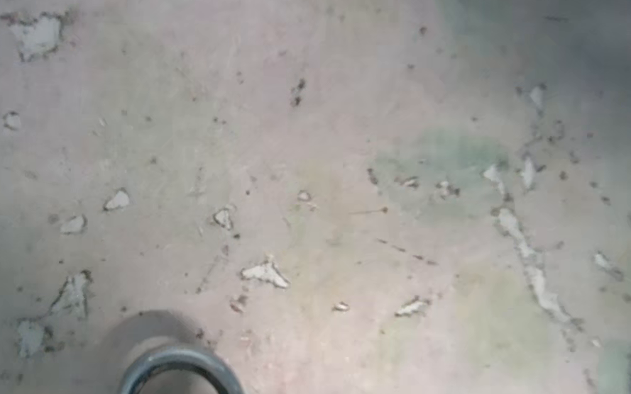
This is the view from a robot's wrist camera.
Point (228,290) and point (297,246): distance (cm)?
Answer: 1.8 cm
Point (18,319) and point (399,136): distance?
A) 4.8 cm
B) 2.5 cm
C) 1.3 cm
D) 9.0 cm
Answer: D) 9.0 cm
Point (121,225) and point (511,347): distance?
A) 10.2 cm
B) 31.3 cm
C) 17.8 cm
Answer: A) 10.2 cm
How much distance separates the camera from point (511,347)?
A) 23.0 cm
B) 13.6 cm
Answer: B) 13.6 cm
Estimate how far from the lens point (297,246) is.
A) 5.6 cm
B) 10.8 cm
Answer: B) 10.8 cm
